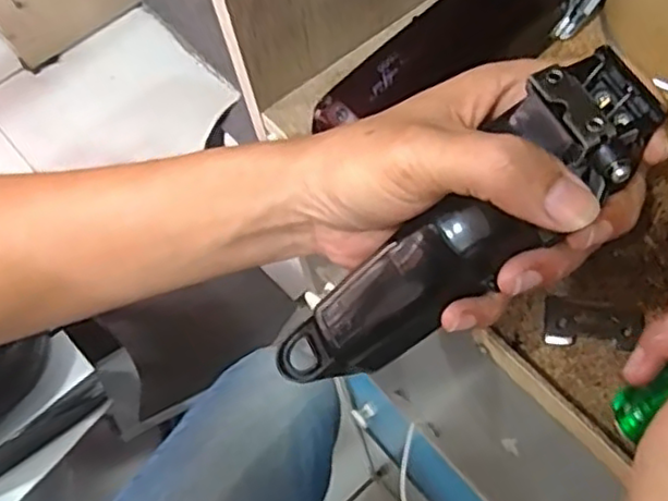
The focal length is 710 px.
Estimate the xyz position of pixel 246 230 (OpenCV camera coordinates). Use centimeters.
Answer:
(-3.7, -0.9, 31.3)

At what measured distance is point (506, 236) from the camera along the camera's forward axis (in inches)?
9.97

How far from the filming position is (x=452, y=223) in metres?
0.28

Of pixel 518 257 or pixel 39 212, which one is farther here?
pixel 39 212

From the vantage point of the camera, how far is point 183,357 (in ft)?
3.56

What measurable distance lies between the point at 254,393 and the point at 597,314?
1.464 feet

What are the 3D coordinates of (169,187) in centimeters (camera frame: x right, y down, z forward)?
(-7.1, -2.7, 32.1)

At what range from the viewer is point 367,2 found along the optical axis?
1.195 feet

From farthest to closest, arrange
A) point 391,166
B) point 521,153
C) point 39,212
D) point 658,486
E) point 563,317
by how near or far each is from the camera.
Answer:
point 39,212
point 563,317
point 391,166
point 521,153
point 658,486

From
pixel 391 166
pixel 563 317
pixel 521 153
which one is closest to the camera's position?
pixel 521 153

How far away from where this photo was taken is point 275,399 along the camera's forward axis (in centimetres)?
68.1

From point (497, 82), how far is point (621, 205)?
0.215 feet

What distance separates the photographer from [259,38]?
33.2 centimetres

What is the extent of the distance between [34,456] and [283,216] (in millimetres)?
575

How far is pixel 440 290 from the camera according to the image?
26.9cm

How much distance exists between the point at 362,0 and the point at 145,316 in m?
0.83

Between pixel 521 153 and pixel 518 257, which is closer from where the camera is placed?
pixel 521 153

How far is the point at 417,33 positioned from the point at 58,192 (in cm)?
18.2

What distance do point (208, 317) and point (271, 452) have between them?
0.49m

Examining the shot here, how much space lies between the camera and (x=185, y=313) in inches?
43.40

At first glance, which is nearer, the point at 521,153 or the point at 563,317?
the point at 521,153

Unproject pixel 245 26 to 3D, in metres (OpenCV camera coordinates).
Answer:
(-0.038, -0.098, 0.322)

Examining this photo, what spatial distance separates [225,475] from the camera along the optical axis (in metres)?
0.61
